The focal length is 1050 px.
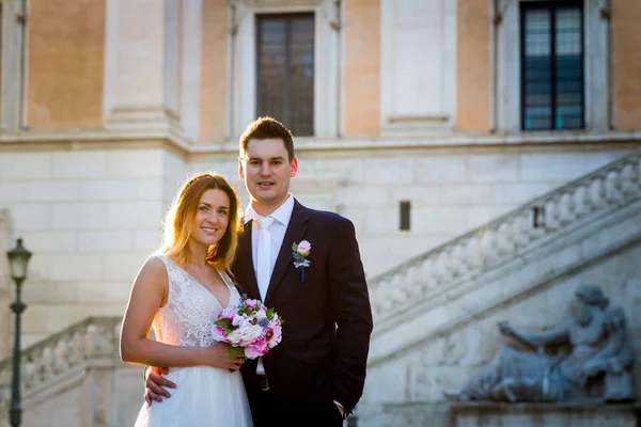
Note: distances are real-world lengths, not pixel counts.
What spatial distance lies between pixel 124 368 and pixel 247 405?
11.7 m

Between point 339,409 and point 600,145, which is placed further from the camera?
point 600,145

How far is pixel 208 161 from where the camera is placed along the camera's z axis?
2023 cm

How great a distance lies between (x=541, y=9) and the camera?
20219 mm

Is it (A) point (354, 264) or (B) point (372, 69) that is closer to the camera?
(A) point (354, 264)

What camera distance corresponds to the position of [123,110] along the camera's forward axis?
19141mm

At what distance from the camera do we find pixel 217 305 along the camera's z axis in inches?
218

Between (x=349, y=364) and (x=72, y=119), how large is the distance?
1535 centimetres

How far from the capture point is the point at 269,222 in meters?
5.59

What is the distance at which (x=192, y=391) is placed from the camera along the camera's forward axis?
17.5 ft

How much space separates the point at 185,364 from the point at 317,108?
15.2m

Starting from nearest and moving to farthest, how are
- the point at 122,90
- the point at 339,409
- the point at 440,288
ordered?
the point at 339,409 < the point at 440,288 < the point at 122,90

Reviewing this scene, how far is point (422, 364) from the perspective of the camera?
15797 millimetres

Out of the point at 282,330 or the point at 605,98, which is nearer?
the point at 282,330

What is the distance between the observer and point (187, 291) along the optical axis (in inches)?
215

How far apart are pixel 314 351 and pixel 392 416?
34.8ft

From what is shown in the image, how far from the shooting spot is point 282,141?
18.0 ft

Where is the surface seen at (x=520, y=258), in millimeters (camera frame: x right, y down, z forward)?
(3106, 704, 16281)

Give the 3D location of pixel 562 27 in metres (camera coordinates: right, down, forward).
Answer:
(4.62, -3.56, 20.06)

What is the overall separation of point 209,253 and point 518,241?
11480mm

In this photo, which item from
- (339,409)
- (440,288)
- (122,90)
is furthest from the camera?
(122,90)

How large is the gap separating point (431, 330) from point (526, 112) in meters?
5.89

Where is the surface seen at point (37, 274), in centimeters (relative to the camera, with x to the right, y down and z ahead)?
(-516, 112, 1917)
